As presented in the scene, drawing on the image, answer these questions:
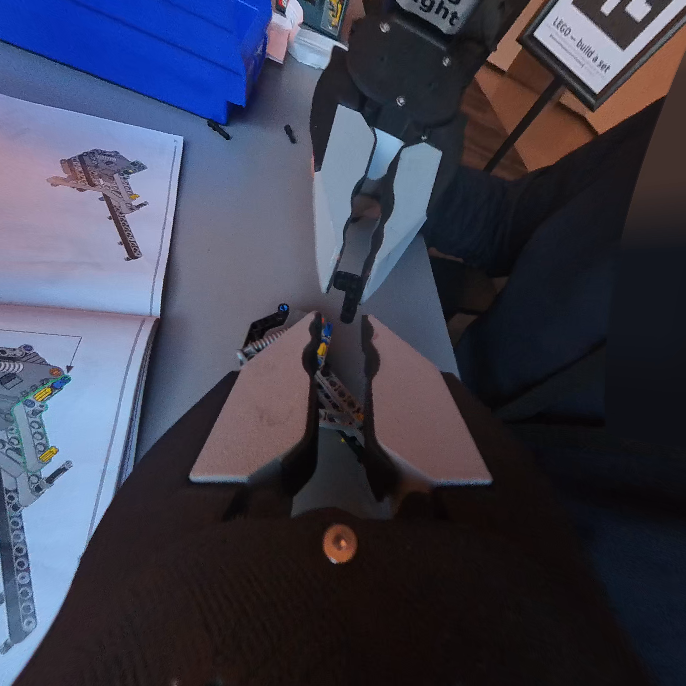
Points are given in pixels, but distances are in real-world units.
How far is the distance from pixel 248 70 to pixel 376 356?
33.6cm

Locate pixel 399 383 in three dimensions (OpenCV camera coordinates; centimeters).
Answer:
(1.8, 1.3, 9.0)

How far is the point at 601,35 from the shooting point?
1.944 feet

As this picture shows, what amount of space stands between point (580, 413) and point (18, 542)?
1.025 feet

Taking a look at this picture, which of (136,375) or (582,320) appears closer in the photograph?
(136,375)

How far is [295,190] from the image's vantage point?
0.958 feet

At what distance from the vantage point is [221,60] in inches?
9.80

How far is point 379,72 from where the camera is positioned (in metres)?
0.160

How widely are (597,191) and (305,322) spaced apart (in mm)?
271

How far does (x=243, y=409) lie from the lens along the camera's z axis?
0.081 m

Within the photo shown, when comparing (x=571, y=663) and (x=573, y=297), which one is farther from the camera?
(x=573, y=297)

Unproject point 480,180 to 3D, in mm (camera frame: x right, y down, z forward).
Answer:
(157, -186, 329)

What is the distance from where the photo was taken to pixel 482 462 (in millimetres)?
67

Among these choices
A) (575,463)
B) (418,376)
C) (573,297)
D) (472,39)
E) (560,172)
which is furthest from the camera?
(472,39)

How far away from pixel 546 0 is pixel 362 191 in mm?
855

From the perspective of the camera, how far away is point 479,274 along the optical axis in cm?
46.5

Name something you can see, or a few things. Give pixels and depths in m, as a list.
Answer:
- table (230, 222): 0.241 m

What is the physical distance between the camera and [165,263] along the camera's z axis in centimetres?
19.7
